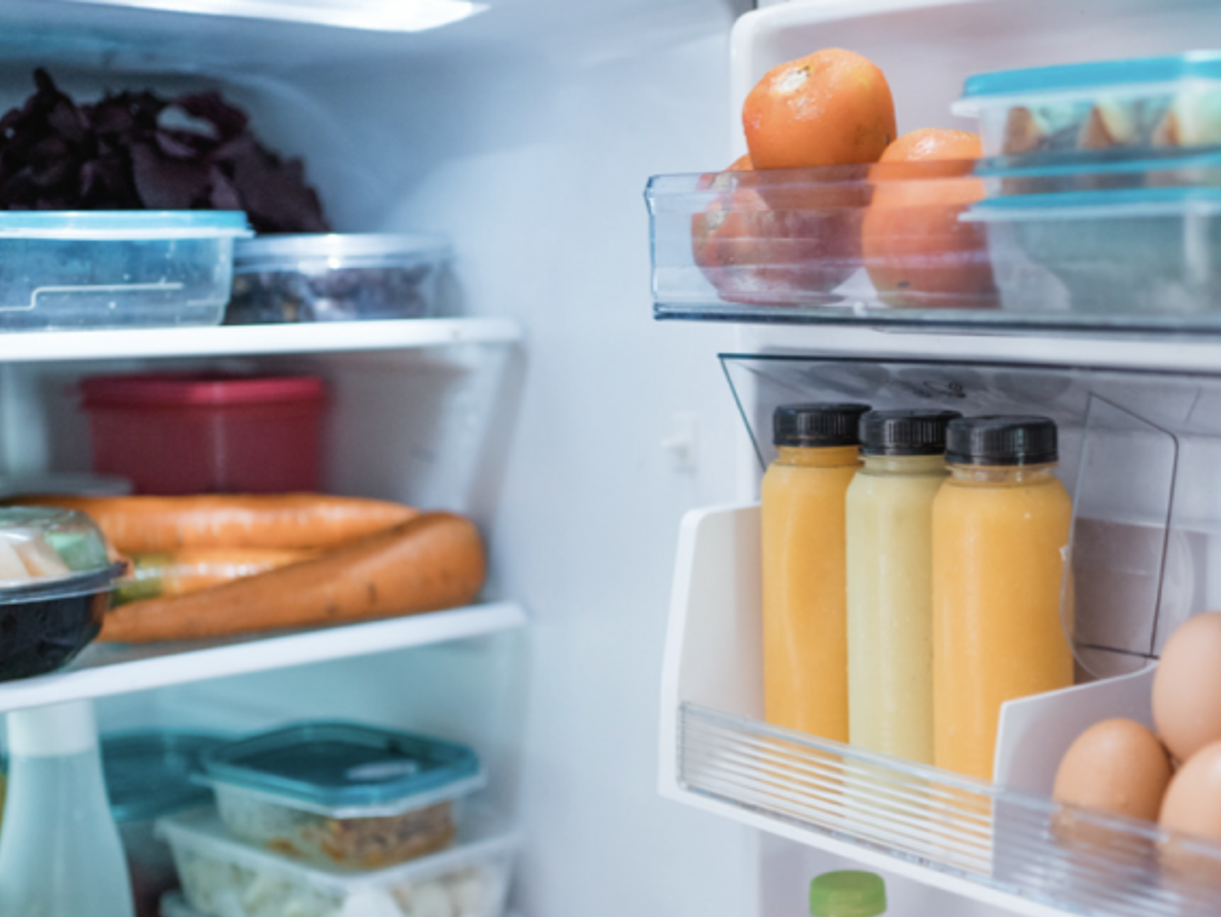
Checking: how far is the juice bottle at (996, 584) from my camera right now? Answer in centimeters. Use a full sentence.

Seen from the camera, the juice bottle at (996, 584) lies at a depth of 80.8 cm.

Checking: how far is the purple leafy vegetable at (124, 160) from my camera right now? Answer in centimeters. Use a full sentence.

Seen from the camera, the purple leafy vegetable at (124, 160) lies at a depth of 110.0 cm.

Checking: how far is the carrot at (228, 518) from my camera right now? Answer in centimeters. Use a full sentence.

Seen from the camera, the carrot at (228, 518) lies at a depth of 112.3 cm.

Checking: how far is the plastic lid at (43, 224) from my camera right now? Answer in centimeters. Use a full sentence.

Seen from the camera, the plastic lid at (43, 224) lies at a depth of 100.6 cm.

